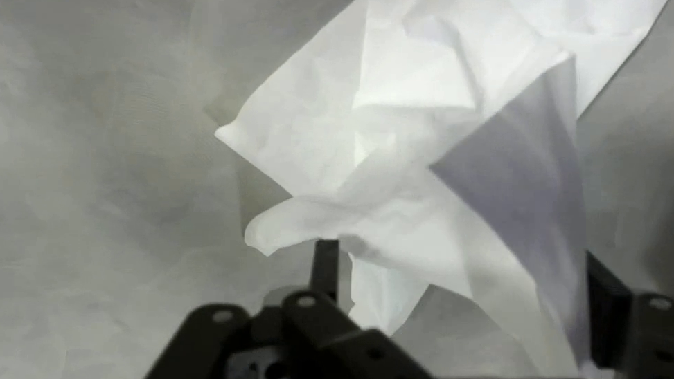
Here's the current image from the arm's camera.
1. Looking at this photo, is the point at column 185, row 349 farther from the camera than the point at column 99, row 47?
Nope.
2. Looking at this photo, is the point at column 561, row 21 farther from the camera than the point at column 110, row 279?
Nope.
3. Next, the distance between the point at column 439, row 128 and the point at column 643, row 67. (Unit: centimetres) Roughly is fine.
~11 cm.
